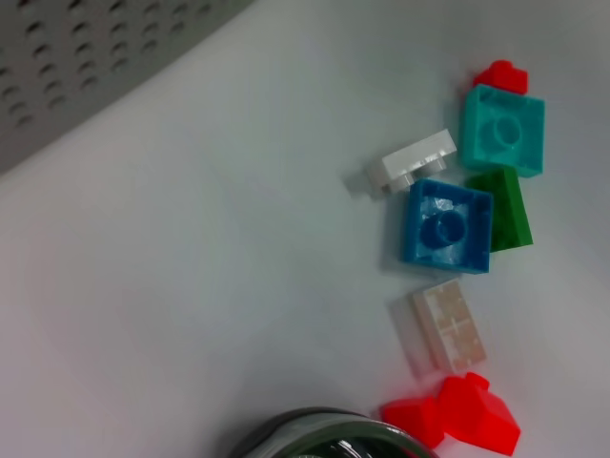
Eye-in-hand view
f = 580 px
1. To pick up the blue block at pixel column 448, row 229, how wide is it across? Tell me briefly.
3.3 cm
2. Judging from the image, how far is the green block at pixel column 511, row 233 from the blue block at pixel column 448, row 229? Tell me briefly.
Close to 2.4 cm.
